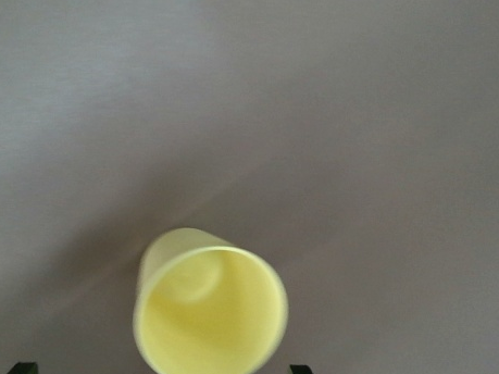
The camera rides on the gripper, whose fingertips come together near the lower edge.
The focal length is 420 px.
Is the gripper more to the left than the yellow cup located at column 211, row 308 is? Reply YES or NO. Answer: YES
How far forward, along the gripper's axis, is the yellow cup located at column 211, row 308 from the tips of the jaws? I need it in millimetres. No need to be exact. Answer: 122 millimeters
